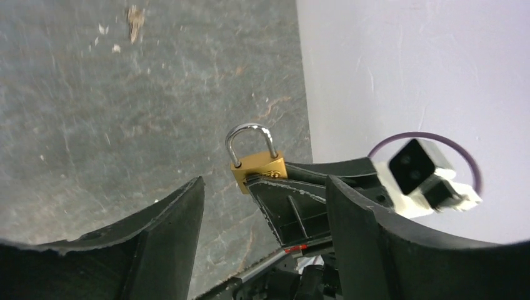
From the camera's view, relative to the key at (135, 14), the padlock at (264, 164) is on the right.
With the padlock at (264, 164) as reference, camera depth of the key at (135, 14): farther.
